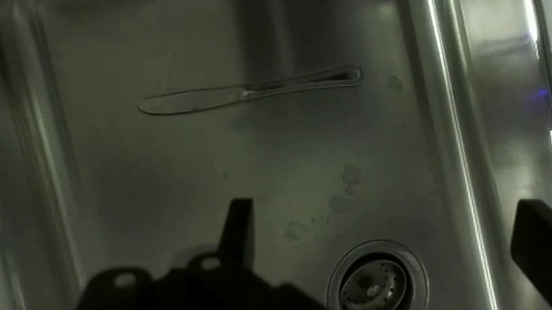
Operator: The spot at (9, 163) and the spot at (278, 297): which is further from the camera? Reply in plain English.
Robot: The spot at (9, 163) is further.
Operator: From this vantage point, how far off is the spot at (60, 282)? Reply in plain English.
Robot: The spot at (60, 282) sits about 349 millimetres away.
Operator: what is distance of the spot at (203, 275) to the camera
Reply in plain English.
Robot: It's 111 millimetres away.
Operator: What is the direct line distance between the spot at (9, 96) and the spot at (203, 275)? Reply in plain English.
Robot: Estimated: 301 millimetres.
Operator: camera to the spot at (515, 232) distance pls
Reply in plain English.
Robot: It's 156 millimetres away.
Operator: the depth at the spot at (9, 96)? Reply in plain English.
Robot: Depth: 349 millimetres.
